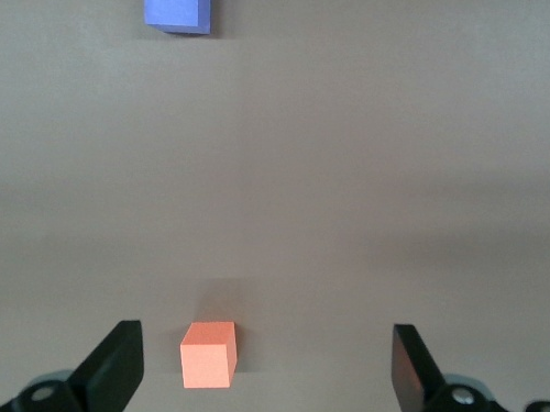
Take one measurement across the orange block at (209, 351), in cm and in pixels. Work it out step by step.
Actual span ≈ 8.2 cm
Edges: (209, 322), (209, 387)
Span in pixels = 387 - 322 = 65 px
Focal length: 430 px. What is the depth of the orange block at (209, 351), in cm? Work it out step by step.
Distance = focal length * actual span / span in pixels = 430 * 8.2 / 65 = 54.2 cm
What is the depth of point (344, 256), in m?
0.581
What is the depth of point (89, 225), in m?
0.577
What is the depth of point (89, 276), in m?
0.590
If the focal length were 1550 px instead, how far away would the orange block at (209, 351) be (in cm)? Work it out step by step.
Distance = focal length * actual span / span in pixels = 1550 * 8.2 / 65 = 195.5 cm
